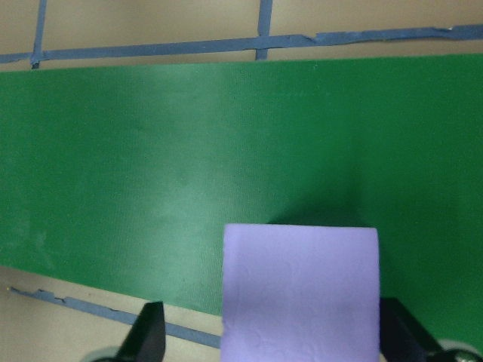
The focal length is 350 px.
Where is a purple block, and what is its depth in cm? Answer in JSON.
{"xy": [300, 284], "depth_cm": 14.2}
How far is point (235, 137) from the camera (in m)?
0.21
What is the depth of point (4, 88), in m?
0.27
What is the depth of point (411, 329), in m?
0.12
